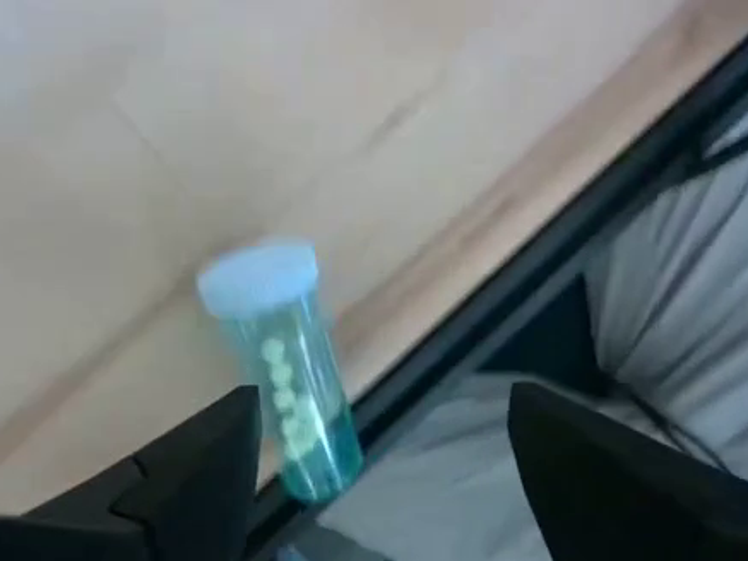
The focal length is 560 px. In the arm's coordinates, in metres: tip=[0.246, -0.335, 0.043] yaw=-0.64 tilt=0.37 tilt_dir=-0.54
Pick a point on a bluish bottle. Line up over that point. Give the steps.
Bluish bottle: pixel (290, 366)
Spot straight below the gripper: (324, 348)
Offset right in the picture ~ -0.009 m
Offset up in the picture ~ -0.003 m
Picture right, in the arm's axes = (cos(yaw), sin(yaw)) = (cos(-0.64), sin(-0.64)) = (0.802, -0.597)
Picture up, in the arm's axes = (-sin(yaw), cos(yaw)) = (0.597, 0.802)
Move = offset right * picture right + offset up * picture up = -0.009 * (0.802, -0.597) + (-0.003) * (0.597, 0.802) = (-0.009, 0.003) m
Target = tip + move = (0.246, -0.335) + (-0.009, 0.003) = (0.237, -0.332) m
Length of the move = sqrt((-0.009)**2 + 0.003**2) = 0.009 m
Lined up before the move (within 0.02 m)? 0.009 < 0.02, so yes
